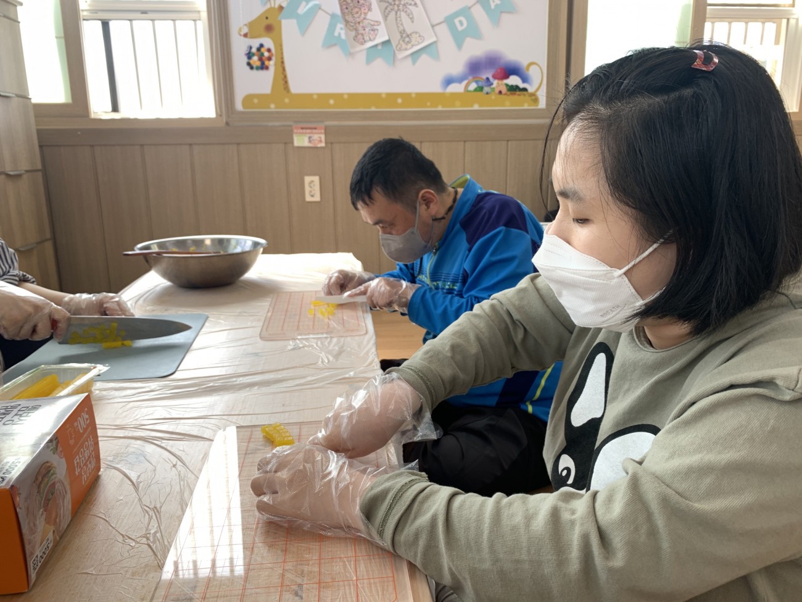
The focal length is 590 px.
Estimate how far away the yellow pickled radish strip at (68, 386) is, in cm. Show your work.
Edges: (51, 393), (92, 387)
True size ~ 5.6 cm
Apparent size = sqrt((92 - 51)**2 + (393 - 387)**2) = 41 px
Distance = focal length * true size / apparent size = 590 * 5.6 / 41 = 80.6 cm
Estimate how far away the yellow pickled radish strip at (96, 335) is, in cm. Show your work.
Edges: (68, 344), (125, 339)
True size ~ 10.4 cm
Apparent size = sqrt((125 - 68)**2 + (344 - 339)**2) = 57 px
Distance = focal length * true size / apparent size = 590 * 10.4 / 57 = 107.6 cm
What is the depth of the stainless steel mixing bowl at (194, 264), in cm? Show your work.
Edges: (123, 254), (260, 254)
True size ~ 33.9 cm
Apparent size = 260 - 123 = 137 px
Distance = focal length * true size / apparent size = 590 * 33.9 / 137 = 146.0 cm
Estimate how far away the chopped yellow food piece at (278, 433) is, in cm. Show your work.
Edges: (263, 435), (292, 435)
True size ~ 3.6 cm
Apparent size = 292 - 263 = 29 px
Distance = focal length * true size / apparent size = 590 * 3.6 / 29 = 73.2 cm
